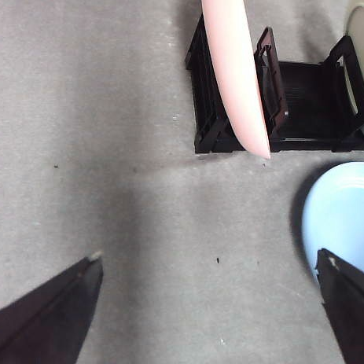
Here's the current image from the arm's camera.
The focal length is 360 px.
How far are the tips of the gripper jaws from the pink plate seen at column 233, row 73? About 0.164 m.
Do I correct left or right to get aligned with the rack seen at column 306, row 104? Right.
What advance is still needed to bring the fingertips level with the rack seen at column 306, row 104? About 0.341 m.
